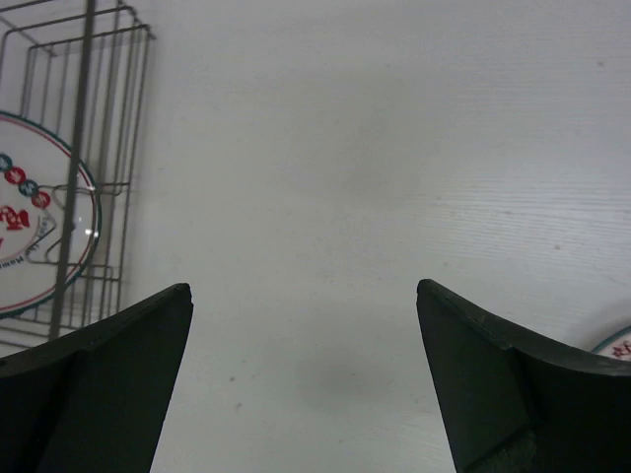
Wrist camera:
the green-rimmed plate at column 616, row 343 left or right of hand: right
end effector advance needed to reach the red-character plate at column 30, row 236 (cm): 20.6
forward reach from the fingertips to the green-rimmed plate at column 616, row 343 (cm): 4.1
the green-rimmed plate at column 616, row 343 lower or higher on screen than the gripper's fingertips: lower
